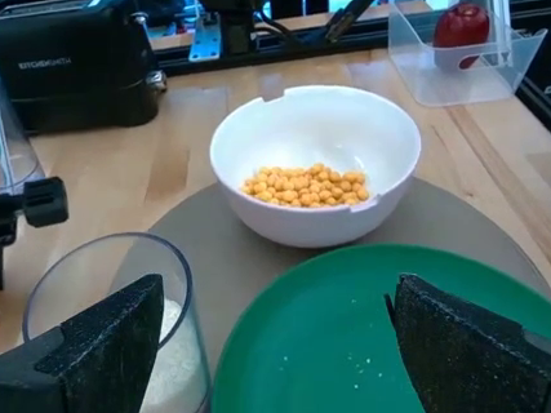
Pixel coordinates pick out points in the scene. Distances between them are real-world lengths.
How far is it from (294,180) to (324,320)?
0.14 metres

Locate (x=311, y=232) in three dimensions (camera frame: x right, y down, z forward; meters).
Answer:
(0.028, 0.021, 0.336)

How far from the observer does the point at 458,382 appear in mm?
80

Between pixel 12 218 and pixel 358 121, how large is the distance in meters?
0.33

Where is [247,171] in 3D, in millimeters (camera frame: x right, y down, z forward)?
(-30, -36, 426)

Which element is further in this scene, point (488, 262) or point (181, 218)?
point (181, 218)

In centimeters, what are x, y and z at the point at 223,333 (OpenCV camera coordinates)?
(-4.3, 10.6, 34.2)

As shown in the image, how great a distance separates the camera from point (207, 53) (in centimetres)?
69.5

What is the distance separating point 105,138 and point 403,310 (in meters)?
0.56

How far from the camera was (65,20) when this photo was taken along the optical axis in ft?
1.61

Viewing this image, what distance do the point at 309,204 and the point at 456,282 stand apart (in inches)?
5.37

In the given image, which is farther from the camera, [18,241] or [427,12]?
[427,12]

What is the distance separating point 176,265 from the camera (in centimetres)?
22.1

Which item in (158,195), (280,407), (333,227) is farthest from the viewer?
(158,195)

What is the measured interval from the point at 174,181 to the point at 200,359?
0.29 m

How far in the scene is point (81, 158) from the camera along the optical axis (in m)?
0.54

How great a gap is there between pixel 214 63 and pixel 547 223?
513 mm

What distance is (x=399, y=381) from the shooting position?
299 mm

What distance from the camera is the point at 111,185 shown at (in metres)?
0.50

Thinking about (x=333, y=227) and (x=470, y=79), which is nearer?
(x=333, y=227)

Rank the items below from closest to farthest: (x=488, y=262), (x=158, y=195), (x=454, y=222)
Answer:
(x=488, y=262), (x=454, y=222), (x=158, y=195)

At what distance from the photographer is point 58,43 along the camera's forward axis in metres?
0.50

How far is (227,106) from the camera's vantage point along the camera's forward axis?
0.60 m
